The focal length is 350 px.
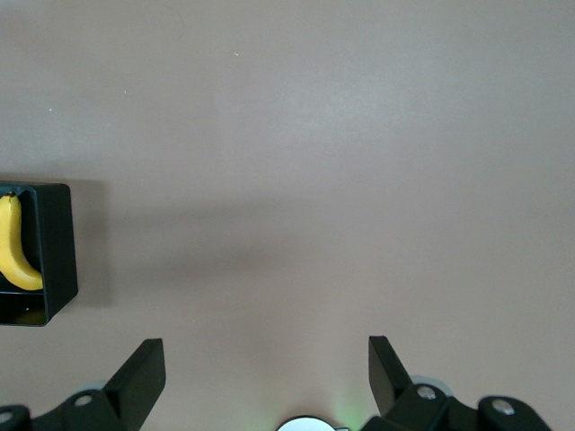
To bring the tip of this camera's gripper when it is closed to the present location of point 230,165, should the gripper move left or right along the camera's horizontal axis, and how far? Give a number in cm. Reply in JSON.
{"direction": "left", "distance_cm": 9.7}

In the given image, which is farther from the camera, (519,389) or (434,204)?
(519,389)

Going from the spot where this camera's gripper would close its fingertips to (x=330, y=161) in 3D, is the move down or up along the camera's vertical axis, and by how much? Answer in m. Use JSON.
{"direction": "up", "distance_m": 0.160}

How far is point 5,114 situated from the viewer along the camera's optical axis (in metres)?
0.623

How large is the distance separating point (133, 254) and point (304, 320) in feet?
1.168

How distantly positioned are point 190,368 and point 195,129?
0.481 m

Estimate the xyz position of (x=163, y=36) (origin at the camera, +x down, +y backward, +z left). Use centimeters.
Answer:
(-31.0, -59.1, 21.6)

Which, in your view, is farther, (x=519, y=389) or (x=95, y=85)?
(x=519, y=389)

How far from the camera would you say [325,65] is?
23.38 inches

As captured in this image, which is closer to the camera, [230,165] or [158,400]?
[230,165]

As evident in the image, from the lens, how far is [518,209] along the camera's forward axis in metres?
0.634

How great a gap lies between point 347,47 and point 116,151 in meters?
0.449

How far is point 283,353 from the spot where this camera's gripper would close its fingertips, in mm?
581

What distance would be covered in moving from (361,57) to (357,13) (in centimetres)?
6.9

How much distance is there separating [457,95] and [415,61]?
0.311 ft

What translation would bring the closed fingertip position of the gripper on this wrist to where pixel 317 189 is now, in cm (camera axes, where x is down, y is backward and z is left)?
(-10.9, -47.3, -6.2)

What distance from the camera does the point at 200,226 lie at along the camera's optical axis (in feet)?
2.149

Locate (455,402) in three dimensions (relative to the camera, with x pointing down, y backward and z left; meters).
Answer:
(0.057, -0.105, -0.051)

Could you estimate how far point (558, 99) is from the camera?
59.5 cm

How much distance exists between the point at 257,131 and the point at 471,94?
0.377 m

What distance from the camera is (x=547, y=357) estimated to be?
690mm

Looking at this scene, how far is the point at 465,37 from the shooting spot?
1.902 feet

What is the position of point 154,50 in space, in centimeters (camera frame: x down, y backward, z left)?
(-28.7, -59.6, 23.3)

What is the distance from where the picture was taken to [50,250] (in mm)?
592

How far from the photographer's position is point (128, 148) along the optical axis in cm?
63.0
